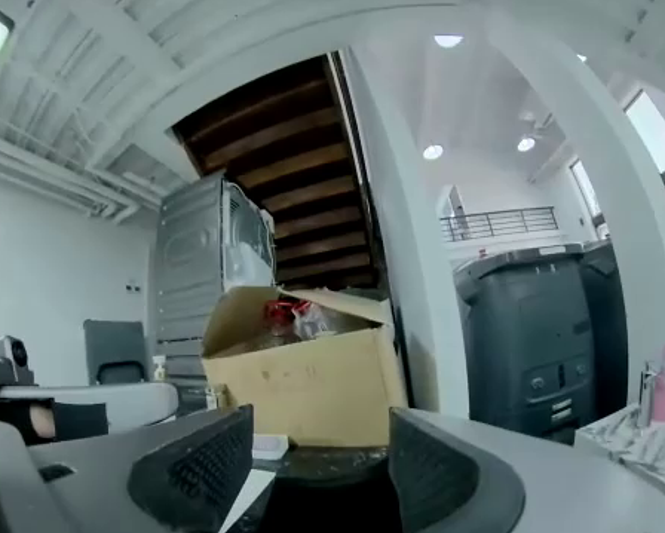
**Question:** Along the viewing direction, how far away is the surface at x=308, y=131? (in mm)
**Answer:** 1551 mm

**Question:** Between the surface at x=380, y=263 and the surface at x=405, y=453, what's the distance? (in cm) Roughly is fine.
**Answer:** 239 cm

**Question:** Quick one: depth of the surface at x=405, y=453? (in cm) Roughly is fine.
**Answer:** 6 cm

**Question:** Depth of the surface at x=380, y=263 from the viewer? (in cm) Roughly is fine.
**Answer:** 240 cm

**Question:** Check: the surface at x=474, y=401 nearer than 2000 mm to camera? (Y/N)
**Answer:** Y

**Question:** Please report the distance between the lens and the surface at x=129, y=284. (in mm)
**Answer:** 1963 mm

